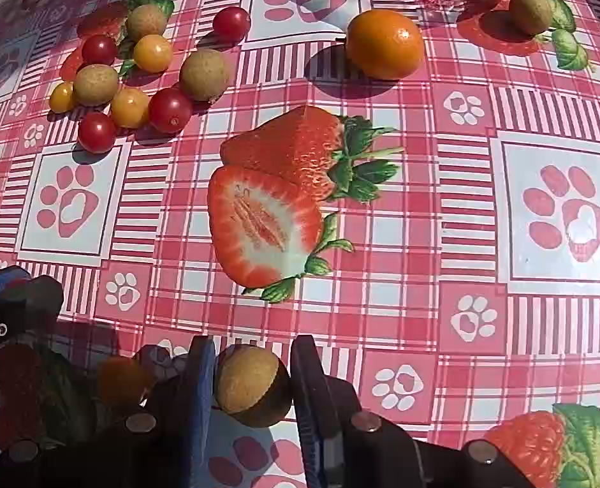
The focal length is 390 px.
1. Where along the depth axis is the spot at x=279, y=296, counting from the camera?
[A] 12.9 in
[B] 6.3 in
B
2. Where along the depth axis is the spot at x=47, y=258, counting from the camera?
[A] 3.0 in
[B] 2.0 in
[C] 7.3 in
[D] 4.7 in
C
3. Where along the depth axis is the spot at x=144, y=50, counting from the camera?
[A] 13.1 in
[B] 7.2 in
B
4. Where along the depth axis is the spot at x=44, y=361, counting from the camera?
[A] 6.8 in
[B] 3.6 in
A
5. Where along the depth axis is the spot at x=295, y=466, counting from the camera?
[A] 1.8 in
[B] 5.6 in
[C] 3.2 in
B
6. Where along the depth axis is the spot at x=583, y=296, counting from the camera?
[A] 5.5 in
[B] 2.1 in
[C] 3.4 in
[D] 9.0 in
A
7. Any idea how far the spot at x=144, y=50 is from the spot at x=583, y=296?
[A] 5.3 in
[B] 9.8 in
B
8. Judge whether the spot at x=449, y=413 lies more than 4 in away from the camera.
[A] Yes
[B] No
A
